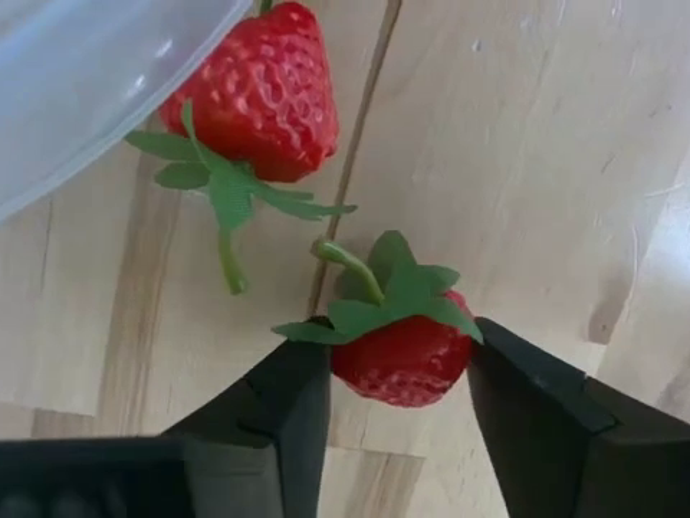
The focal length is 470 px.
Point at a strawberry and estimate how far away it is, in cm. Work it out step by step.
Pixel: (258, 88)
Endpoints: (216, 48), (331, 154)
Size in pixels = √((331 − 216)² + (154 − 48)²) = 156 px
Actual size ≈ 2.6 cm
Distance = focal length × actual size ÷ size in pixels = 470 × 2.6 ÷ 156 = 7.8 cm
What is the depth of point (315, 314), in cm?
11.9
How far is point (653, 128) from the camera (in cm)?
12.3
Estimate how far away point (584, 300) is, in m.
0.133
